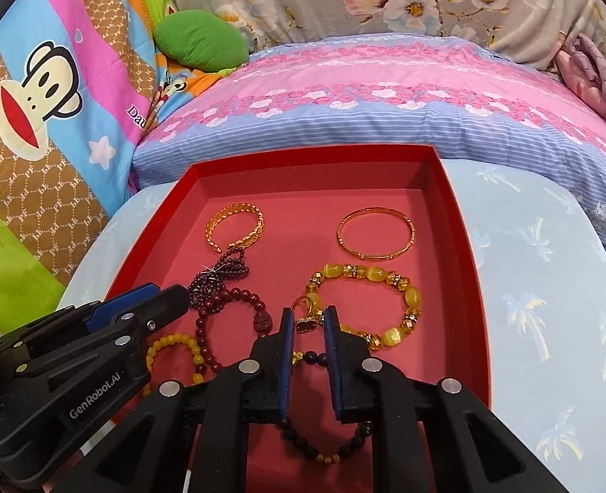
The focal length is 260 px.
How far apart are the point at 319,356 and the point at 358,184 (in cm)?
15.8

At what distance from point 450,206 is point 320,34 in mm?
1008

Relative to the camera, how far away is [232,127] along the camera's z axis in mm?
332

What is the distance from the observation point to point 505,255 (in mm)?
157

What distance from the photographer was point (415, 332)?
14.2 cm

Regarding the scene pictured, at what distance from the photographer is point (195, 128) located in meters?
0.366

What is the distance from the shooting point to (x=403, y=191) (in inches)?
8.78

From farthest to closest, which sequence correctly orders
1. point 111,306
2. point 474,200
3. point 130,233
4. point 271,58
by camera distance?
point 271,58 → point 130,233 → point 474,200 → point 111,306

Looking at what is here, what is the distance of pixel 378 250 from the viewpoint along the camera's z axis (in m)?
0.188

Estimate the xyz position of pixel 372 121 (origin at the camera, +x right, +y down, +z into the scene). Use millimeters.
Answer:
(83, -150, 278)

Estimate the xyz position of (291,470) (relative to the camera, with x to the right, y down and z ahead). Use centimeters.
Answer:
(-0.7, 12.2, 10.2)

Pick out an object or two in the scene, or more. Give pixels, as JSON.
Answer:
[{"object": "cartoon monkey quilt", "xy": [47, 88]}, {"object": "green cushion", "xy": [200, 40]}]

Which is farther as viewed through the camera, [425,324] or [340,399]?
[425,324]

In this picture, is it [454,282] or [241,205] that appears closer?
[454,282]

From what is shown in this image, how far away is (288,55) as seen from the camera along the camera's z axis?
0.678 metres

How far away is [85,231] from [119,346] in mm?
353

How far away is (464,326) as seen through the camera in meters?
0.111

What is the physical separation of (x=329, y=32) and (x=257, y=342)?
3.583 ft
